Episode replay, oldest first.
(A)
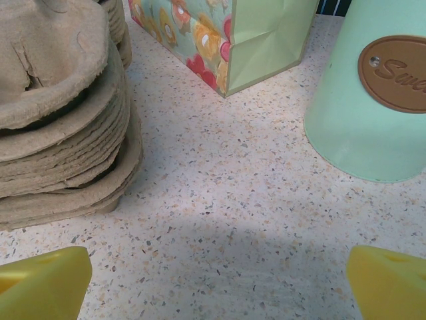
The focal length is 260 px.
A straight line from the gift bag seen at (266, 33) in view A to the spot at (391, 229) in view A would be 184 millimetres long.
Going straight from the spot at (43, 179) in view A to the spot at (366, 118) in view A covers 183 millimetres.
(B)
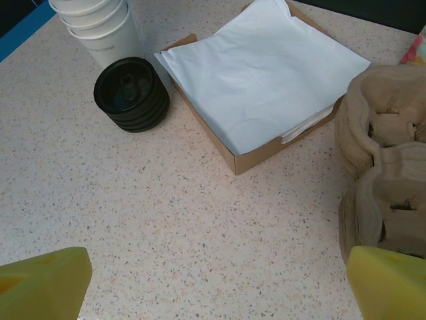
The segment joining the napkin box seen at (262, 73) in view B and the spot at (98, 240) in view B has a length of 310 millimetres.
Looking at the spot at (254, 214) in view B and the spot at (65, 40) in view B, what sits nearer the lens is the spot at (254, 214) in view B.
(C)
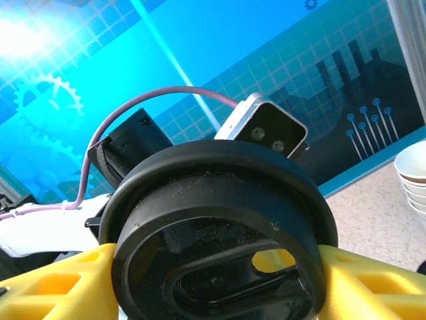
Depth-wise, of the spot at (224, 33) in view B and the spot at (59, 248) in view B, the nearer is the spot at (59, 248) in view B.
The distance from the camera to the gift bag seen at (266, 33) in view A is 228 millimetres.
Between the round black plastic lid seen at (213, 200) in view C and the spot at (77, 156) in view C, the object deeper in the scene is the spot at (77, 156) in view C.
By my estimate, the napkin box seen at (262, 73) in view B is 358 millimetres from the camera.
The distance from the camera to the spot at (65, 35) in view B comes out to 508 millimetres.
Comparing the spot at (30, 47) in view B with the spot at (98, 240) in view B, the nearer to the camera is the spot at (98, 240) in view B.
